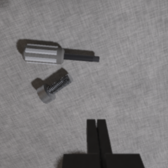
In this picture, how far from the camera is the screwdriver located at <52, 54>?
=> Maybe 9.8 inches.
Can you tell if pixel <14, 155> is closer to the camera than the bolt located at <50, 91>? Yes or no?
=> No.
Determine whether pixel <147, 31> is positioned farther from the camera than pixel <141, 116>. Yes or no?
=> No.
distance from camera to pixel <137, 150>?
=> 14.7 inches or so.
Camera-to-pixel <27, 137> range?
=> It's about 13.6 inches away.
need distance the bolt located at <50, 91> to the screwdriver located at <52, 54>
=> Straight line: 2.4 inches.
